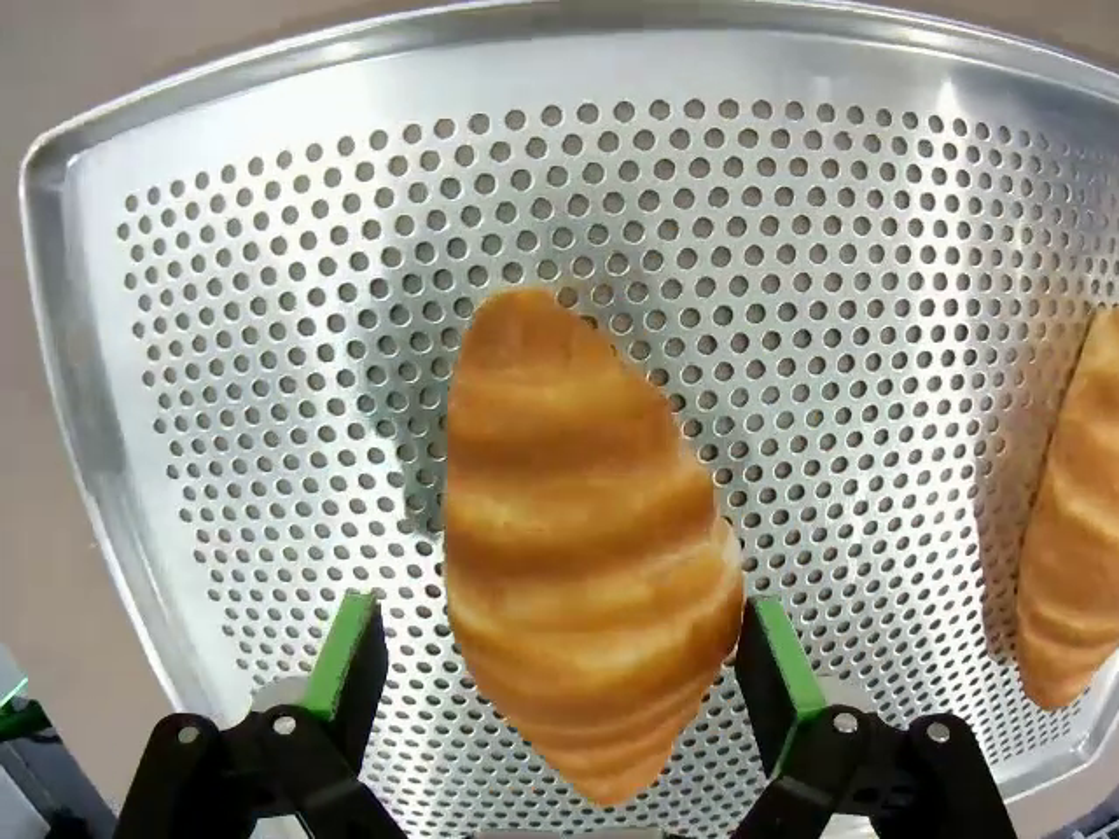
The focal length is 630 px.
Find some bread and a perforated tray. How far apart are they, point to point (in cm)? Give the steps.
Bread: at (597, 575), depth ≈ 11.8 cm
Perforated tray: at (836, 217), depth ≈ 13.8 cm
Difference in the image plane ≈ 9.9 cm
Depth difference = 13.8 − 11.8 = 2.0 cm
Straight-line distance = √(difference in the image plane² + depth difference²) = √(9.9² + 2.0²) = 10.1 cm
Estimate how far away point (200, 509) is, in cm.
16.4
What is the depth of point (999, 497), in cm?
16.5
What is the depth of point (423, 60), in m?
0.12
